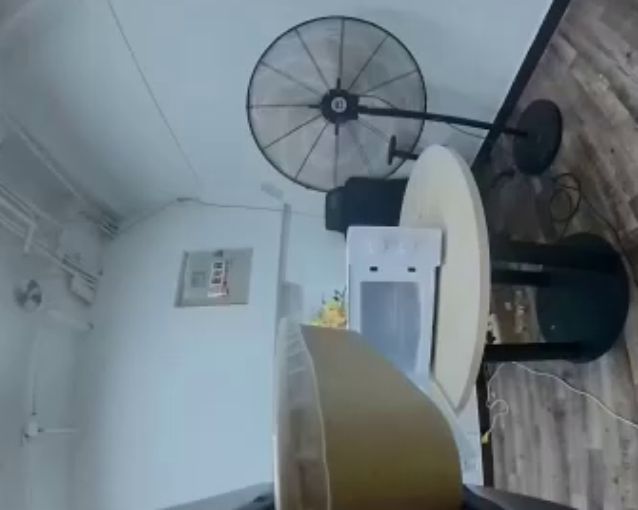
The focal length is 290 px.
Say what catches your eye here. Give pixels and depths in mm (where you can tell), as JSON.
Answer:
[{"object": "container", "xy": [370, 493]}, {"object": "microwave", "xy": [385, 301], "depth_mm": 824}]

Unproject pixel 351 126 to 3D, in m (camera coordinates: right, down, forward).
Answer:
(0.139, -0.622, 1.402)

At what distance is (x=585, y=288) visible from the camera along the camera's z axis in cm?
87.0

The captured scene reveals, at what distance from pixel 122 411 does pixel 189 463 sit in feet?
2.04

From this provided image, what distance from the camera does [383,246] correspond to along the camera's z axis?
715mm

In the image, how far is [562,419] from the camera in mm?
856

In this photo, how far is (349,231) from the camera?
0.74 meters

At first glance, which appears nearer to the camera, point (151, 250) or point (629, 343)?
point (629, 343)

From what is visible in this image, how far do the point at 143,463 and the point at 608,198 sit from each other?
2845 mm

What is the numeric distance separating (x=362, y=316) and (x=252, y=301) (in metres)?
1.33

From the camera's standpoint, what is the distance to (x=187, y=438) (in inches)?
59.70

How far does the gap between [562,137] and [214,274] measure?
2.27 metres

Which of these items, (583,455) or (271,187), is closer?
(583,455)

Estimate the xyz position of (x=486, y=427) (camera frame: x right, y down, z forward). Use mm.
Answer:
(1128, 1123, 1480)

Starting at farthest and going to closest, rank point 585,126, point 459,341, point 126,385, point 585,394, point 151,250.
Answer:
point 151,250 > point 126,385 > point 585,126 > point 585,394 > point 459,341

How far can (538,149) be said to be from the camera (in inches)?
48.85

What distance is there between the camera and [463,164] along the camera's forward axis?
2.151ft

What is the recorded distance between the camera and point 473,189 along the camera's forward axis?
23.45 inches
